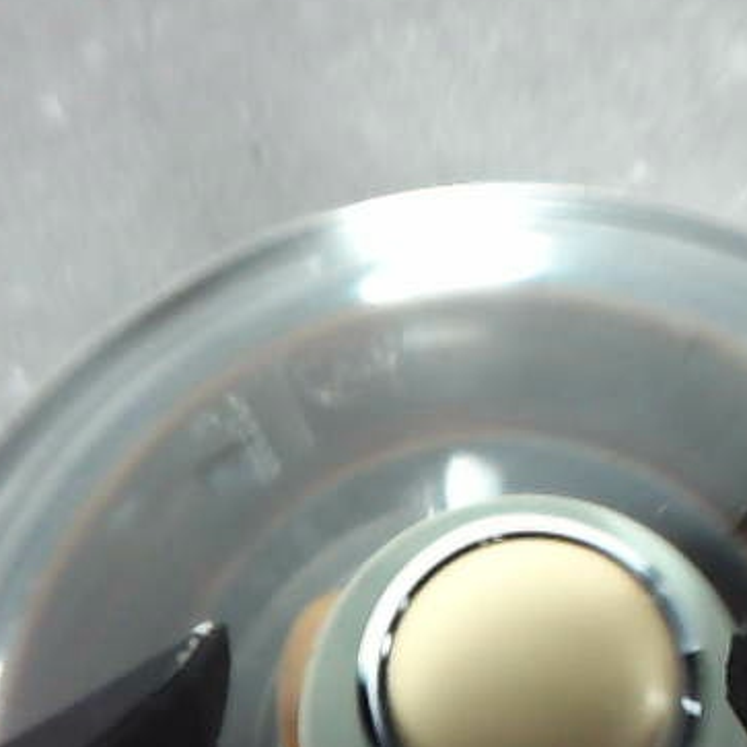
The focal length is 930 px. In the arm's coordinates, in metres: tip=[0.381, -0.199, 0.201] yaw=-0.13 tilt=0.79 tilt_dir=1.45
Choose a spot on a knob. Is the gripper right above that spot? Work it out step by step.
Knob: at (534, 692)
Going straight down, the gripper lands at: (484, 653)
Gap right in the picture ≈ 0.006 m
Gap up in the picture ≈ -0.007 m
Picture right, in the arm's axes = (cos(yaw), sin(yaw)) = (cos(-0.13), sin(-0.13)) = (0.992, -0.130)
Picture up, in the arm's axes = (-sin(yaw), cos(yaw)) = (0.130, 0.992)
Move = gap right · picture right + gap up · picture up = 0.006 · (0.992, -0.130) + (-0.007) · (0.130, 0.992) = (0.005, -0.008) m
Goal = tip + move = (0.381, -0.199) + (0.005, -0.008) = (0.386, -0.207) m
Length of the move = √(0.005² + (-0.008)²) = 0.009 m
Lined up (within 0.02 m)? 0.009 < 0.02, so yes
